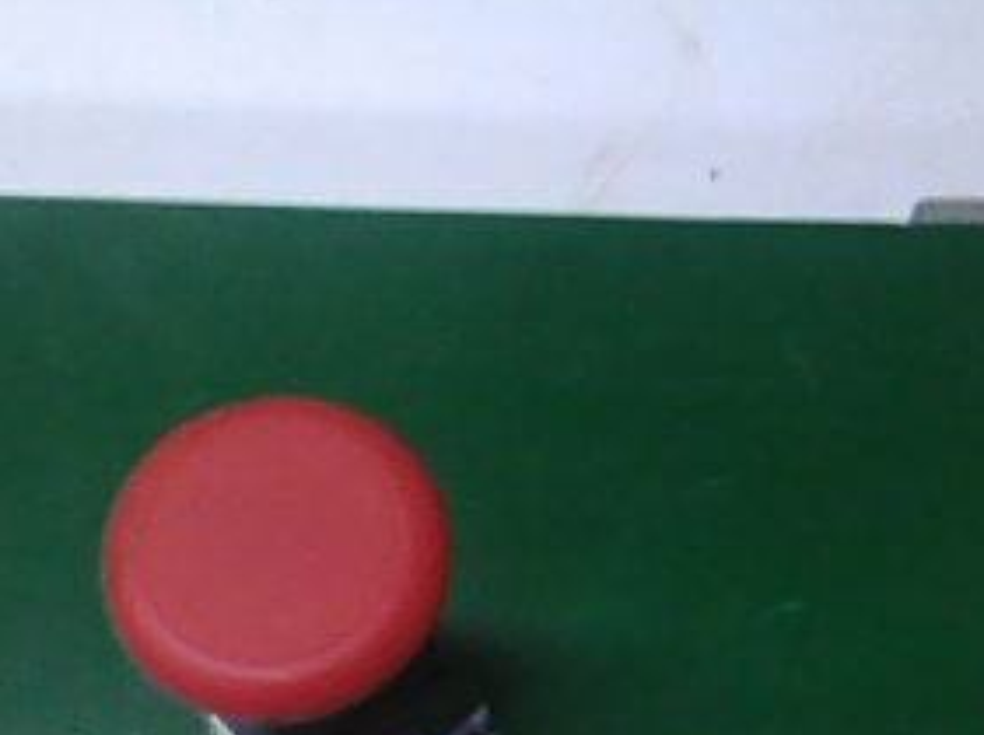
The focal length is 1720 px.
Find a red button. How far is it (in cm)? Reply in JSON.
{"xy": [278, 551], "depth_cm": 19.8}
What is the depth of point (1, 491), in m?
0.274
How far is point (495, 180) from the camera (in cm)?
37.3
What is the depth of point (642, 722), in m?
0.255
